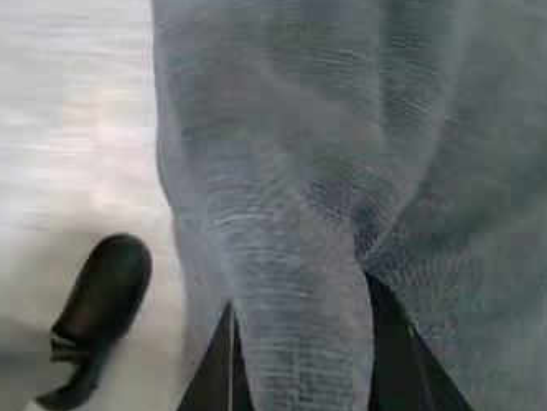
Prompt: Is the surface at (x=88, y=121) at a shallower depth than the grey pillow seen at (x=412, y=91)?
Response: nope

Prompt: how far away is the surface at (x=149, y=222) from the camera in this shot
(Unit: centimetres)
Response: The surface at (x=149, y=222) appears at a camera distance of 69.0 cm.

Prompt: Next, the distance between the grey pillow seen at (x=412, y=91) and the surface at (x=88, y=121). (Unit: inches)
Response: The straight-line distance between the grey pillow seen at (x=412, y=91) and the surface at (x=88, y=121) is 25.2 in.

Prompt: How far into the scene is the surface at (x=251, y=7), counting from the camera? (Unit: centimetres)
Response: The surface at (x=251, y=7) lies at roughly 10.9 cm from the camera.

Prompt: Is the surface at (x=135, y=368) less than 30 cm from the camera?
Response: nope

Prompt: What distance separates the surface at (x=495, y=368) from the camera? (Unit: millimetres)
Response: From the lens, the surface at (x=495, y=368) is about 113 mm away.

